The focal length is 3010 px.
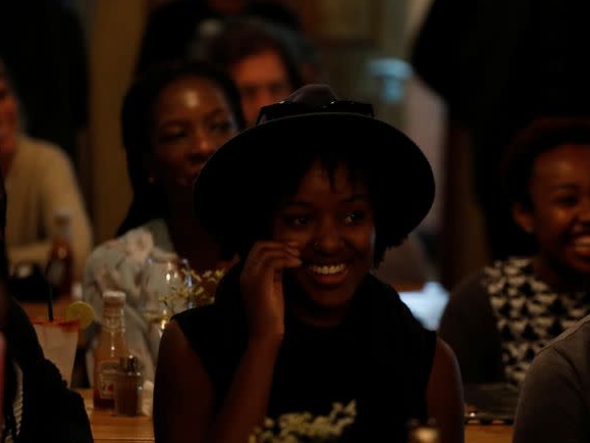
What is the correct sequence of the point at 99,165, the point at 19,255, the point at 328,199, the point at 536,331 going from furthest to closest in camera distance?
the point at 99,165 > the point at 19,255 > the point at 536,331 > the point at 328,199

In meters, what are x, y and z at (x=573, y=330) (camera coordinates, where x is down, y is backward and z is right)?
(0.21, -5.81, 0.54)

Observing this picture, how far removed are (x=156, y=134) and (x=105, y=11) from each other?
287 inches

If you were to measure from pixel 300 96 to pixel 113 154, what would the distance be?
9.60m

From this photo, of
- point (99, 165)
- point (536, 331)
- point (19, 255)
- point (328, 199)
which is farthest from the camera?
point (99, 165)

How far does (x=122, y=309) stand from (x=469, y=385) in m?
1.04

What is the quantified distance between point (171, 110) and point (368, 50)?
8.77 m

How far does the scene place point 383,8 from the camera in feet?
55.5

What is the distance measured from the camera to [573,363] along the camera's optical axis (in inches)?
223

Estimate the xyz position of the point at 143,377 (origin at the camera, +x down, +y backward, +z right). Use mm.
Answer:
(354, -6860, -346)

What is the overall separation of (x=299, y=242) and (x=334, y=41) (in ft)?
36.4

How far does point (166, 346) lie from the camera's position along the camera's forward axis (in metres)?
5.75

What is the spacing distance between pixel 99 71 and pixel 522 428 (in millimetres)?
9918

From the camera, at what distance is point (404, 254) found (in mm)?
12342

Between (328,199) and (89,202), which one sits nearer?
(328,199)

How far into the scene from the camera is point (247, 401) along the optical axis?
5.39m

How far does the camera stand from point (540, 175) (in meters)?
8.68

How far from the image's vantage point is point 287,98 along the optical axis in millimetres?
5950

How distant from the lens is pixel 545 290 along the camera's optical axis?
8.27 meters

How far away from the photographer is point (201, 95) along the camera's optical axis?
8.32m

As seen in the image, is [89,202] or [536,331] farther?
[89,202]

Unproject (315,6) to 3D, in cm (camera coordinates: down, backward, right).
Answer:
(-118, -1649, 11)
